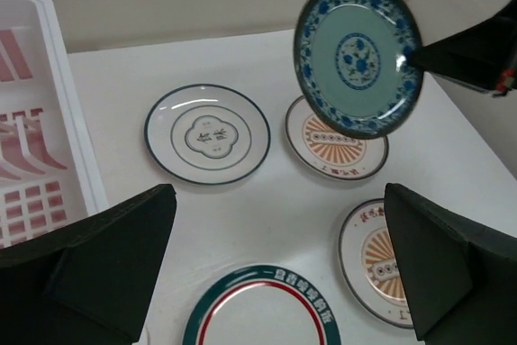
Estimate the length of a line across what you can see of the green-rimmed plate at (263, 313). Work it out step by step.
Actual span ~ 16.2 cm
Edge pixels: (192, 314), (332, 314)
Apparent span = 332 - 192 = 140 px
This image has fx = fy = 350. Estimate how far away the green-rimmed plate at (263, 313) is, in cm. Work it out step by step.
Distance from the camera = focal length * actual span / apparent span = 350 * 16.2 / 140 = 40.5 cm
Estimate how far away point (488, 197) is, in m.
0.605
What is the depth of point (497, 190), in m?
0.619
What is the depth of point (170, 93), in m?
0.531
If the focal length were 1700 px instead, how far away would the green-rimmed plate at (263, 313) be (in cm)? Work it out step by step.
Distance from the camera = focal length * actual span / apparent span = 1700 * 16.2 / 140 = 196.7 cm
